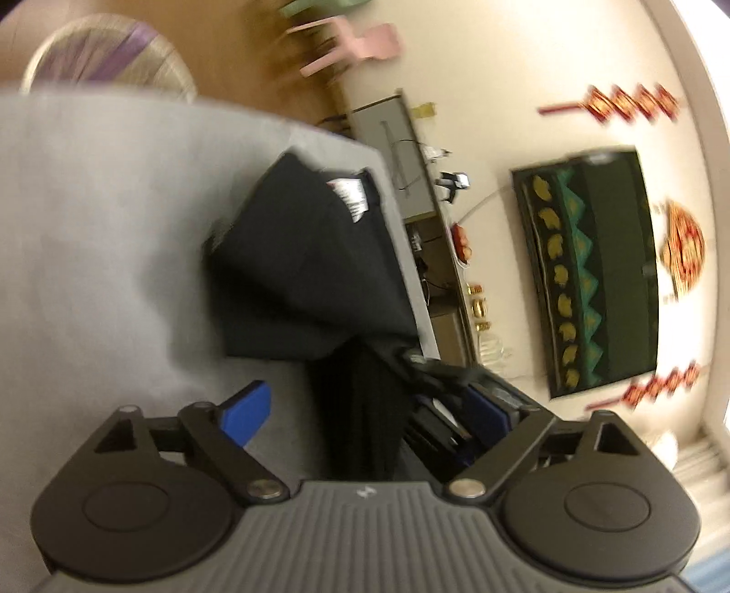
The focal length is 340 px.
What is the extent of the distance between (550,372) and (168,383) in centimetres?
207.9

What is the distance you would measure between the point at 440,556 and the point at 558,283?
1.882m

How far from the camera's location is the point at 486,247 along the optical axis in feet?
5.827

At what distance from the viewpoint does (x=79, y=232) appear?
99 millimetres

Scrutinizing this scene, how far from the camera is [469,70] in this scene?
1.470 meters

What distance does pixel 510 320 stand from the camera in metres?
1.869

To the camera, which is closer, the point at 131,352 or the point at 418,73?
the point at 131,352

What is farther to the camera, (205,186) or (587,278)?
(587,278)

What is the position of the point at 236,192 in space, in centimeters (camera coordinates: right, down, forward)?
(-8.4, -7.7, 20.1)

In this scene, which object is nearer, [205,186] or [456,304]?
[205,186]

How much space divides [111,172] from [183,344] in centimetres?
9.0

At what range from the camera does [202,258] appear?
16.7 centimetres

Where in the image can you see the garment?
(310, 256)

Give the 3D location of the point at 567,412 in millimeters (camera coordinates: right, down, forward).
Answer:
(1357, 677, 1957)

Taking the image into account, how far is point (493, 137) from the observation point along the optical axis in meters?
1.565

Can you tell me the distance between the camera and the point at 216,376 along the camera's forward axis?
0.162m

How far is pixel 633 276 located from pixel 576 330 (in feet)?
1.515

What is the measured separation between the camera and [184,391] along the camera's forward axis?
0.140 m
